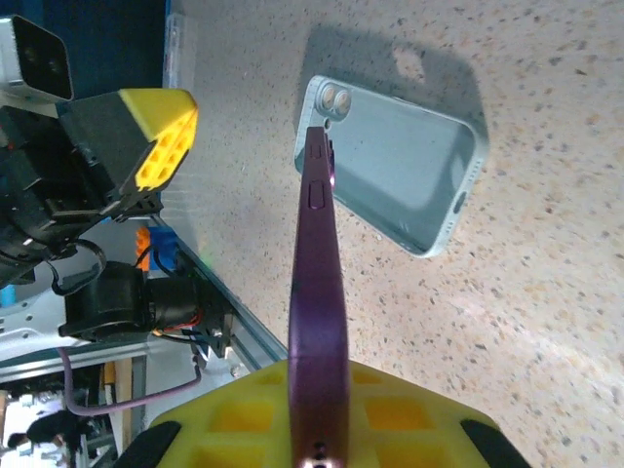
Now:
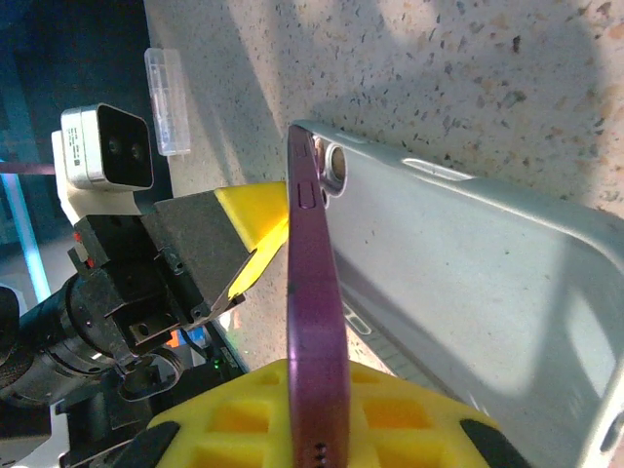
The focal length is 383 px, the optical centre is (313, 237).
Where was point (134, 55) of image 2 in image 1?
[148, 14]
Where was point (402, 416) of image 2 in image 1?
on the gripper
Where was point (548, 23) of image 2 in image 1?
[434, 47]
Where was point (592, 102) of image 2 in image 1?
[443, 80]
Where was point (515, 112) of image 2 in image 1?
[418, 83]
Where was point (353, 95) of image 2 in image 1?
[345, 69]
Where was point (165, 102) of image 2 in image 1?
[178, 59]
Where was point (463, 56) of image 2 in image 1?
[402, 56]
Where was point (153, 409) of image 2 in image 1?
[137, 295]
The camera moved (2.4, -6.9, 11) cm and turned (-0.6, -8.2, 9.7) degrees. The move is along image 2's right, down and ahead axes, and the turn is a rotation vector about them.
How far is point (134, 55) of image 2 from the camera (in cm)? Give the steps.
In image 1: (148, 14)
Lens distortion: small
With the camera's turn undone = (148, 14) rotated by (0.6, 8.2, -9.7) degrees = (176, 46)
Shift in x = 176 - 134 = 42 px
Pixels from centre = 176 - 313 = -137 px
Depth = (focal length * move right - pixels from centre * move ahead) / shift = (383 * 2.4 - (-137) * 11) / 42 = (919.2 - (-1507)) / 42 = 2426.2 / 42 = 57.8 cm
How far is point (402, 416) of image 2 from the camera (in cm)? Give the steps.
In image 1: it moves with the camera, so can't triangulate
Estimated depth: about 7.2 cm
